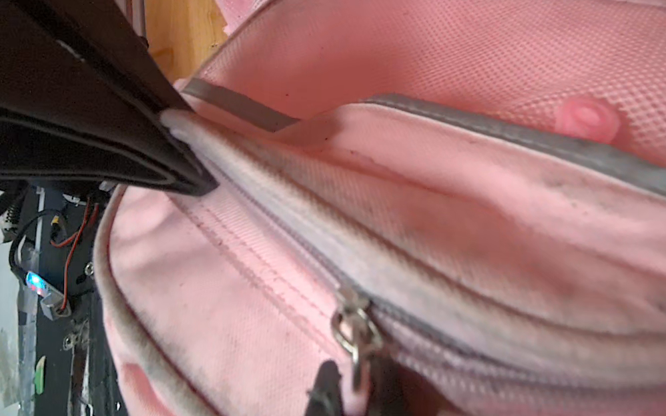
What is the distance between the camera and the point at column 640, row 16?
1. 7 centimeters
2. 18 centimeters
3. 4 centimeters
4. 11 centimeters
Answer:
4.
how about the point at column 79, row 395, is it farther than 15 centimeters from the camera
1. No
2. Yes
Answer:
2.
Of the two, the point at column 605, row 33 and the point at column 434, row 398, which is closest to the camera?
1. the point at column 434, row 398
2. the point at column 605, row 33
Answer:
1.
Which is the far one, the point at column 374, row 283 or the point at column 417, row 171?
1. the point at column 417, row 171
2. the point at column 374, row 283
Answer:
1.
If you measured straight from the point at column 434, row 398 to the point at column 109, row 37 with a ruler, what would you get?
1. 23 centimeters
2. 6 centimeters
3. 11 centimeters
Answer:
3.
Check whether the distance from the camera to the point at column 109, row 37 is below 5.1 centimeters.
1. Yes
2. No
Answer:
2.
